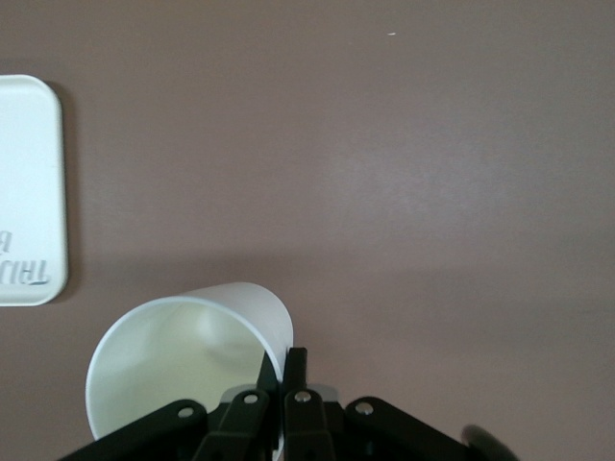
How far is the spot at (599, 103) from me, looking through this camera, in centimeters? ~33.6 cm.
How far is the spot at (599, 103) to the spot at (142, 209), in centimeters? ~43.7 cm.
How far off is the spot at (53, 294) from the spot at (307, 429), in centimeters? ~35.9 cm.
